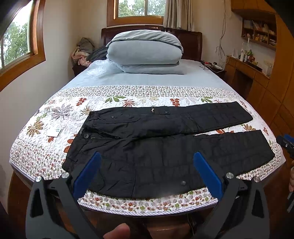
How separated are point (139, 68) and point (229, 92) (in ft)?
2.67

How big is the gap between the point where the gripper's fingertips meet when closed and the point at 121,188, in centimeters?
17.0

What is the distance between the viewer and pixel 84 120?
18.29 inches

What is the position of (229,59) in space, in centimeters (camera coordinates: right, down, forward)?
(161.0, -121.7, 154.0)

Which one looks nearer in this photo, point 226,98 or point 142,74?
point 226,98

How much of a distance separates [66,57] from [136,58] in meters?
1.32

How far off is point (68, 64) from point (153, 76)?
1476mm

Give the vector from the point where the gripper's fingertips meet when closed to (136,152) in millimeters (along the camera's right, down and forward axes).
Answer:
(-31, 52, 171)

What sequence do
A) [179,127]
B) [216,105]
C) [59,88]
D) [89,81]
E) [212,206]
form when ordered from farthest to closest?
1. [59,88]
2. [89,81]
3. [216,105]
4. [179,127]
5. [212,206]

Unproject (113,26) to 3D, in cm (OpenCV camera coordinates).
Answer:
(-56.3, -152.2, 128.9)

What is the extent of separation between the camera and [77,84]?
0.82 metres

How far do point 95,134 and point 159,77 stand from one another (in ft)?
2.38

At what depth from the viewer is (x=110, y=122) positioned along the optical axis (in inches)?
17.25

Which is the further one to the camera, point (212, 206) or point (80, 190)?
point (212, 206)

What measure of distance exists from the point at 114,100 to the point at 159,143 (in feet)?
1.30

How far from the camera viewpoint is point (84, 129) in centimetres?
38.9

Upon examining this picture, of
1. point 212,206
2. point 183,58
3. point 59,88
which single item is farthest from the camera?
point 183,58

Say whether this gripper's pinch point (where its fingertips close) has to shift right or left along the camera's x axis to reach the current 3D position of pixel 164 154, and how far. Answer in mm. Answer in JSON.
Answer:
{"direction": "right", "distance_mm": 50}

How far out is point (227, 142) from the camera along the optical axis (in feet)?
1.18

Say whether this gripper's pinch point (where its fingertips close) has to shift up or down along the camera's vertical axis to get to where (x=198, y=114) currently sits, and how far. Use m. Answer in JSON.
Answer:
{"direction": "up", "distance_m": 0.064}

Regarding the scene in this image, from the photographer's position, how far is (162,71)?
935 mm

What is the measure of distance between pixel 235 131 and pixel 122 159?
50.6 centimetres

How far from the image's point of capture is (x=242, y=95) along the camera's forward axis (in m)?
1.56

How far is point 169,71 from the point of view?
0.94 meters

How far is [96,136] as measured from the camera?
1.206 ft

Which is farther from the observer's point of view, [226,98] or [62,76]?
[62,76]

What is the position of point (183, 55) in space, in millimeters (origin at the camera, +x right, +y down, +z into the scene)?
(596, -1078, 1579)
